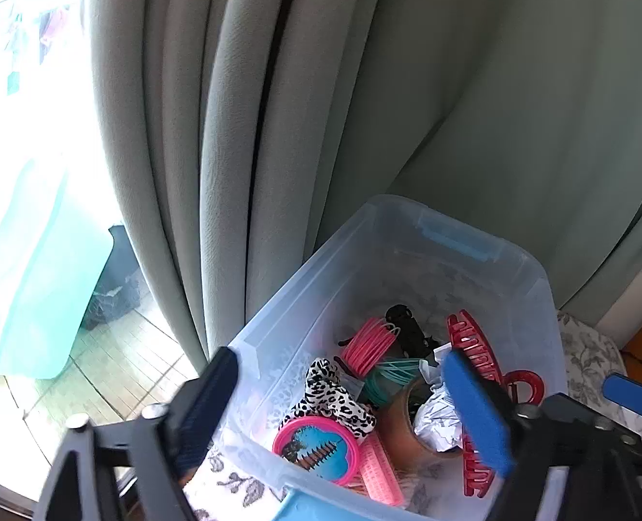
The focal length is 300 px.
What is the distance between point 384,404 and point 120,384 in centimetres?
87.9

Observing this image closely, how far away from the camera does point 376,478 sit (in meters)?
0.184

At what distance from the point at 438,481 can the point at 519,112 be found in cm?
45.3

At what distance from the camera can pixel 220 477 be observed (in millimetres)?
206

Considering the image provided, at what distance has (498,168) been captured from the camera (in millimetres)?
354

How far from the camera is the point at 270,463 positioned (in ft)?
0.342

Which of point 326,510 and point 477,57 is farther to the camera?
point 477,57

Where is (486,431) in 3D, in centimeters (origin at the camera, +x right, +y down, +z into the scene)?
(4.9, 5.2, 6.9)

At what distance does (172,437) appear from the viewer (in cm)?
6.3

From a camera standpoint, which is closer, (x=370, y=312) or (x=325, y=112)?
(x=325, y=112)

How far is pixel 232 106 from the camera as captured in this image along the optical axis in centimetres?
15.2

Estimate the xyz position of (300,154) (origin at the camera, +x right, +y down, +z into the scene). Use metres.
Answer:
(-0.015, -0.074, 0.199)

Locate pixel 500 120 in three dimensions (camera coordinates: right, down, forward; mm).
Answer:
(236, -193, 315)

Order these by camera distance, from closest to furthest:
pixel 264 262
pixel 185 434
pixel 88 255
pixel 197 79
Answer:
pixel 185 434
pixel 197 79
pixel 264 262
pixel 88 255

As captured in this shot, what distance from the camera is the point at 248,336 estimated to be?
15.4 cm

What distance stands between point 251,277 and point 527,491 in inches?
9.42

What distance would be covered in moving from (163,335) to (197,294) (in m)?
0.747

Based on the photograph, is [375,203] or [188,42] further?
[375,203]

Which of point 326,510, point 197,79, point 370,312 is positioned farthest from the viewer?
point 370,312

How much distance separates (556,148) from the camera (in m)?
0.296

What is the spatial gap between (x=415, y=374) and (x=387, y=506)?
189 mm

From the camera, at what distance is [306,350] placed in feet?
0.762

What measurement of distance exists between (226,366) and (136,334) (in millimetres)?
1020
